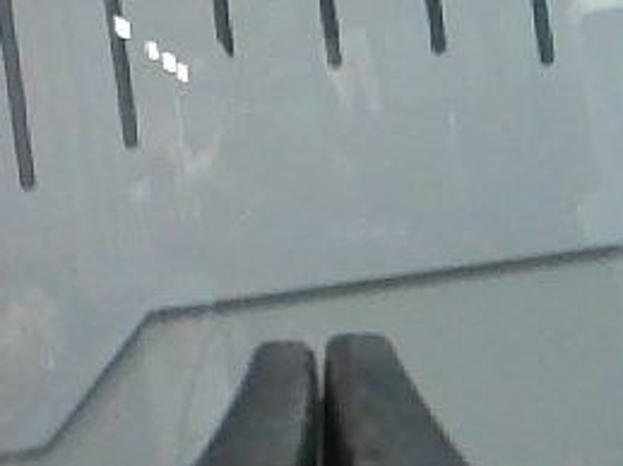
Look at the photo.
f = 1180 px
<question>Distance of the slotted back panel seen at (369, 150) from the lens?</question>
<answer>109.3 cm</answer>
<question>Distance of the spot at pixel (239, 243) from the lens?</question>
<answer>109.7 cm</answer>
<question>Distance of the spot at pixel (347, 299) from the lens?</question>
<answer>112.2 cm</answer>
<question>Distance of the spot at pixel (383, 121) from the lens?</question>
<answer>109.2 cm</answer>
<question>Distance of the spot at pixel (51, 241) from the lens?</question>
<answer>109.2 cm</answer>
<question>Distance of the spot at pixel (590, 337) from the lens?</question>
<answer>113.2 cm</answer>
